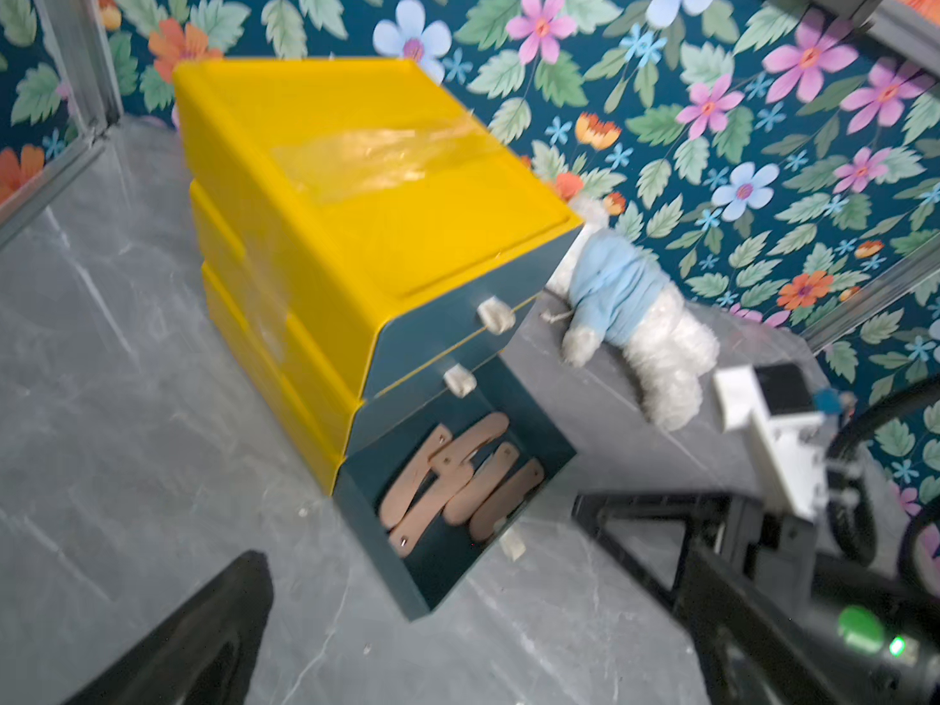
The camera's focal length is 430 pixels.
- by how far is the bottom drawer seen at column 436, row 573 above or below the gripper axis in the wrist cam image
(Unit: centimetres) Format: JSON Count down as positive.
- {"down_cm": 23.3}
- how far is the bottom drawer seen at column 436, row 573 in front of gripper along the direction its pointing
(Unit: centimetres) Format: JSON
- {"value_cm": 16.4}
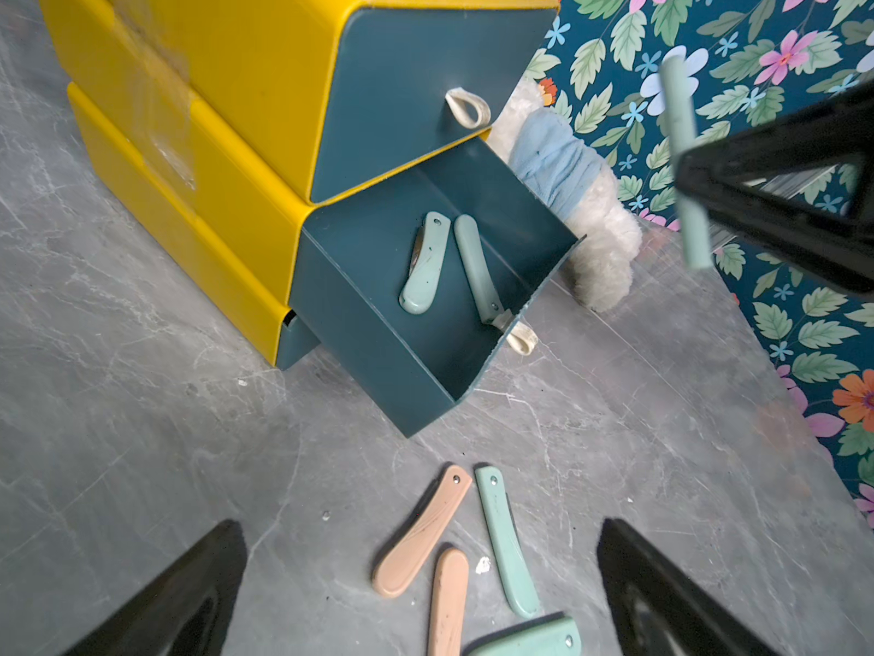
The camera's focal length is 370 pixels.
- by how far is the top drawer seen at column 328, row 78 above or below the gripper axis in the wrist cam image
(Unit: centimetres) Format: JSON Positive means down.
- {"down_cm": -10.3}
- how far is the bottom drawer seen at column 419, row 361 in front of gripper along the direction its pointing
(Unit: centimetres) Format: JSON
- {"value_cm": 7.9}
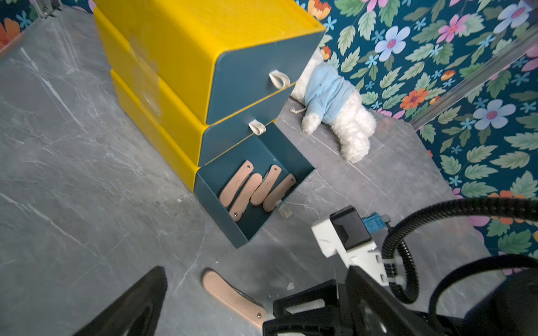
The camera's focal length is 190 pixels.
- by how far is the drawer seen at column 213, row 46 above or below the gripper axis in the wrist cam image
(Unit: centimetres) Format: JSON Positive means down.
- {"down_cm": -10.1}
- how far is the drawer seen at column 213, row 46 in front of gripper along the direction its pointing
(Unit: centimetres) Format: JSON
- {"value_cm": 9.6}
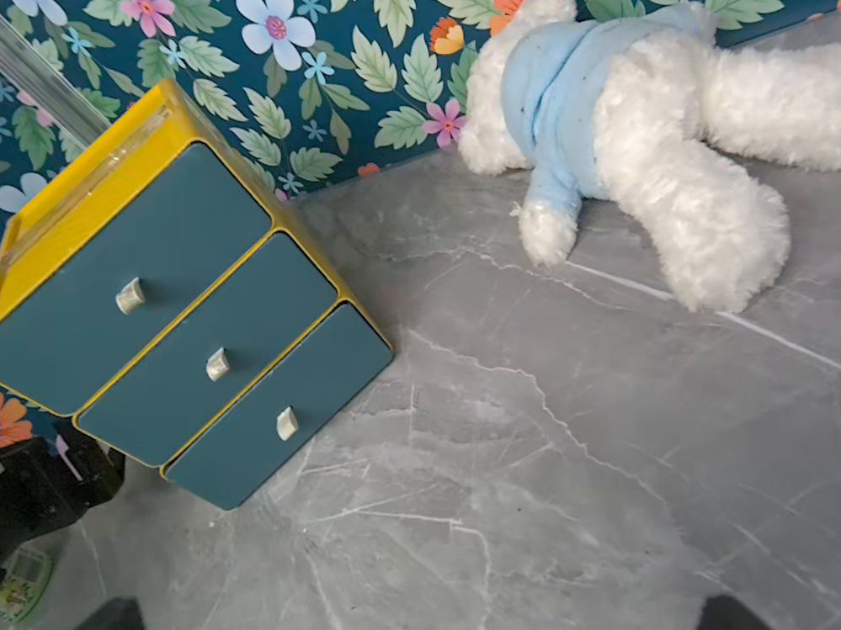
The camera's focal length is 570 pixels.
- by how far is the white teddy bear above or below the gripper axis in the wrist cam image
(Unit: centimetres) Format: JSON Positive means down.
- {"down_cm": -3.4}
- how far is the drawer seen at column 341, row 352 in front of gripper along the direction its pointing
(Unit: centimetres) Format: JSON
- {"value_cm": 32.0}
